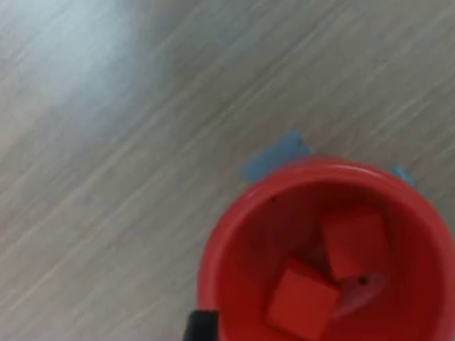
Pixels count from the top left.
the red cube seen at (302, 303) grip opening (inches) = 1.1
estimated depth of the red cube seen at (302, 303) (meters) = 0.259
